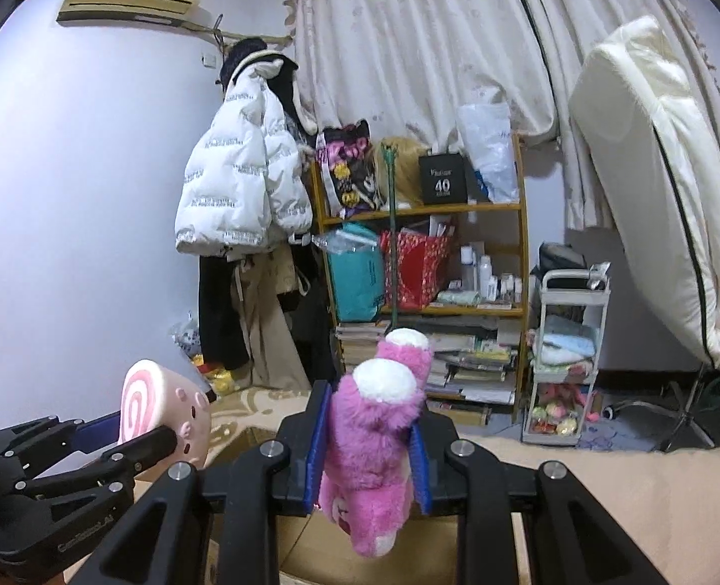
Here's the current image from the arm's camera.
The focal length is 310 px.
Question: What's the z-distance of the spot at [325, 361] from the camera?
Answer: 125.4 centimeters

Question: Estimate the camera's range to the spot at [231, 231].
Answer: 81.6 centimeters

Question: For this image, determine the depth of the spot at [287, 97].
Answer: 105.7 centimeters

Question: Quick one: depth of the spot at [452, 295]?
Answer: 100.7 centimeters

Question: what depth is the spot at [460, 342] at
Answer: 101.3 centimeters

Question: How far does the spot at [182, 278] lie from the point of view of this shot?
Answer: 116.7 centimeters

Question: Let me know whether the spot at [470, 240] is farther from the camera than 200 centimeters. (yes/no)
Answer: no

